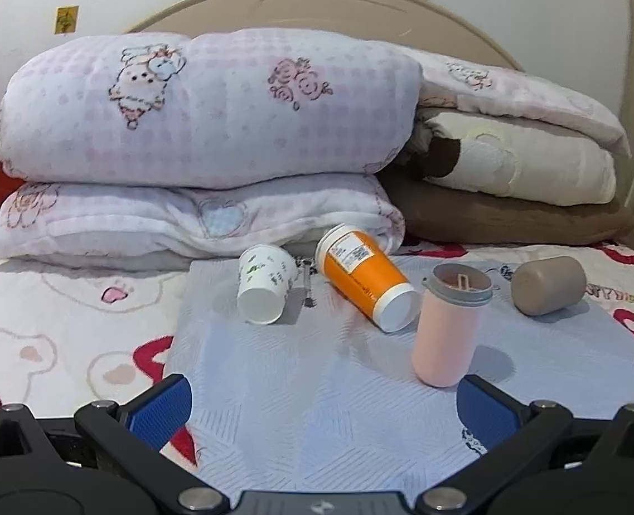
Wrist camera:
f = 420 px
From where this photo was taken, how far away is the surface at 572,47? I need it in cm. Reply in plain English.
Seen from the camera, the surface at 572,47 lies at a depth of 108.3 centimetres.
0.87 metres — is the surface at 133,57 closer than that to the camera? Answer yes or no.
Yes.
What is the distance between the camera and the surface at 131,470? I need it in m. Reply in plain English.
The range from the camera to the surface at 131,470 is 0.065 metres.
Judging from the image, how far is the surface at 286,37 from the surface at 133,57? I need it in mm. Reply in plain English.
distance from the surface at 286,37 to the surface at 133,57 is roughly 222 millimetres
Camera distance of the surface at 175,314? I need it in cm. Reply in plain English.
Relative to the camera, the surface at 175,314 sits at a depth of 51.3 centimetres.
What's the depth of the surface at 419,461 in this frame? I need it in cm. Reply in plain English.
Relative to the camera, the surface at 419,461 sits at a depth of 30.4 centimetres.
